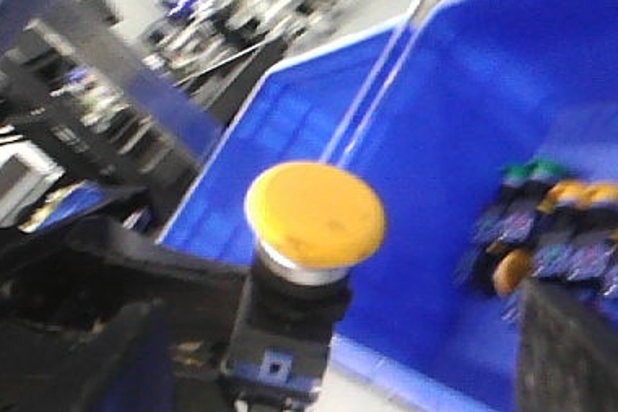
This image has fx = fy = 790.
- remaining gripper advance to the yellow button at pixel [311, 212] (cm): 8.7
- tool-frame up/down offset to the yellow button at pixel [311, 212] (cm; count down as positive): +2.0
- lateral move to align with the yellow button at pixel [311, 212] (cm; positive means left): +0.6
